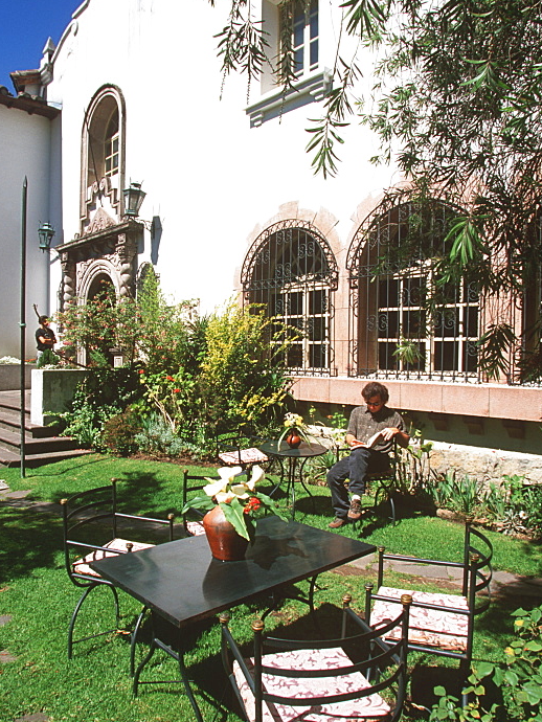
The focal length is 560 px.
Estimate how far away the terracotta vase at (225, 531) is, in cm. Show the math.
Edge pixels: (206, 514), (242, 559)
Actual size: about 30.8 cm
Size in the image = sqrt((242 - 206)^2 + (559 - 514)^2) = 58 px
Distance = focal length * actual size / size in the image = 560 * 30.8 / 58 = 297.4 cm
